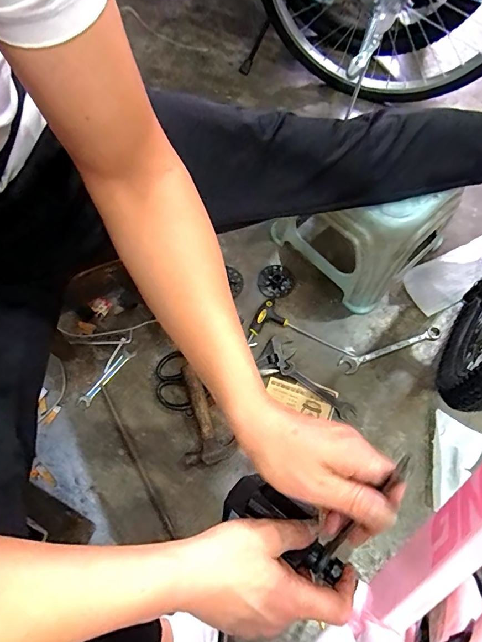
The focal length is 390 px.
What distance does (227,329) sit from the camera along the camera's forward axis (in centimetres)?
33.5

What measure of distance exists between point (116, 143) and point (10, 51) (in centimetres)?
7.9

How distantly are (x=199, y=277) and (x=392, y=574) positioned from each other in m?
0.350

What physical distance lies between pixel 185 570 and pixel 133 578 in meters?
0.036

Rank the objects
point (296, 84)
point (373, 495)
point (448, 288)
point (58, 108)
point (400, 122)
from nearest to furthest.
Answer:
1. point (58, 108)
2. point (373, 495)
3. point (400, 122)
4. point (448, 288)
5. point (296, 84)

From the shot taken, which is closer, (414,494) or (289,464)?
(289,464)

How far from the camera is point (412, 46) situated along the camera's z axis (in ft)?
2.837

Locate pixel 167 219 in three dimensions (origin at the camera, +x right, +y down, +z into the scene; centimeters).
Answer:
(-6.1, -8.4, 32.6)

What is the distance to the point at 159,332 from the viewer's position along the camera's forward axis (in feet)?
2.595

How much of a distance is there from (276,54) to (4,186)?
3.126ft

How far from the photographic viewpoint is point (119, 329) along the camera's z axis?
78.9 cm

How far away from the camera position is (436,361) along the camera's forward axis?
0.773m

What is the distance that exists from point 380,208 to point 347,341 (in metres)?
0.269

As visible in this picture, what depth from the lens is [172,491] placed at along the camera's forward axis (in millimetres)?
685

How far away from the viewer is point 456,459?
2.247 ft

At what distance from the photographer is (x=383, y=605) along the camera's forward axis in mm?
394

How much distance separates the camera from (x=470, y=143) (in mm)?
604

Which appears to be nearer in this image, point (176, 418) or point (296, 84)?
point (176, 418)

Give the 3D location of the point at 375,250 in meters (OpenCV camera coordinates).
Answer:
(0.226, -0.120, 0.662)

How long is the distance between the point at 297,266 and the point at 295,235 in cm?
7.7

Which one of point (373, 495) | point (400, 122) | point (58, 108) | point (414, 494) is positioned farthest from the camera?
point (414, 494)

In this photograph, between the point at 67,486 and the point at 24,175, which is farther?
the point at 67,486

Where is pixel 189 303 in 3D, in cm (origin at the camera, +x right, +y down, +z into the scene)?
(-4.3, -1.5, 33.0)
